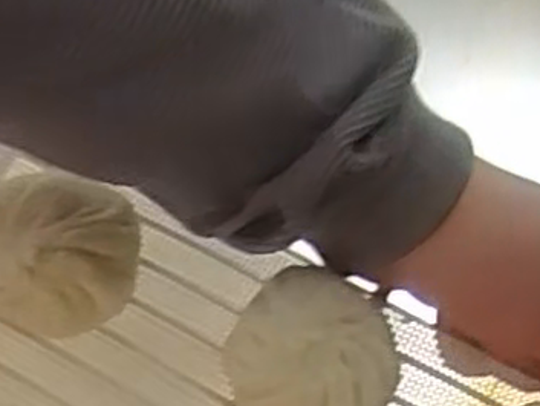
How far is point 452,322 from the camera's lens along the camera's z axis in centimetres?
33.7

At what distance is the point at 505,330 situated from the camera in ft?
1.083

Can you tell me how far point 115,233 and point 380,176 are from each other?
3.89 inches

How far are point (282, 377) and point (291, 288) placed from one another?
0.028m

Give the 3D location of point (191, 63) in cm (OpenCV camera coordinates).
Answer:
(-1.9, -3.4, 26.6)

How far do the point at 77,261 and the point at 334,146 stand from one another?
0.103 m

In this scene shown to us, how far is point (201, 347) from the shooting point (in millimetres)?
365

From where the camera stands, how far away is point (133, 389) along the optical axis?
36.0cm

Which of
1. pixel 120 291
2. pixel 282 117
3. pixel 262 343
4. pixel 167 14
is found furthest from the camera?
pixel 120 291

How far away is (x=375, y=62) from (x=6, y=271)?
0.135 m

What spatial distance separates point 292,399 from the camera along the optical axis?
1.039 ft

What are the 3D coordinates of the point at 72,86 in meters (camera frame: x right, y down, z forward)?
(-0.048, -0.028, 0.267)

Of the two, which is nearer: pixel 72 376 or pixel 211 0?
pixel 211 0

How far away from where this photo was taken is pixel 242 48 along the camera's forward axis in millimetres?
265

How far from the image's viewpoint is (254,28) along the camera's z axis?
0.862 ft

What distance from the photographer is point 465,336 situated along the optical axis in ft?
1.112

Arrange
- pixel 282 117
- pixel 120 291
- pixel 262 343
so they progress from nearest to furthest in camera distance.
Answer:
1. pixel 282 117
2. pixel 262 343
3. pixel 120 291

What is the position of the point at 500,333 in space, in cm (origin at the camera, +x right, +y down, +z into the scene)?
(7.3, 4.1, 33.1)

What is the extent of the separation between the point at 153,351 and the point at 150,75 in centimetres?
12.9

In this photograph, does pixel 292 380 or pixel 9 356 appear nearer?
pixel 292 380

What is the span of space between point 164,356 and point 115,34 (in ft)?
0.468

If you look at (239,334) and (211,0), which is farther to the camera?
(239,334)

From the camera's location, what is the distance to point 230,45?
26.4 centimetres
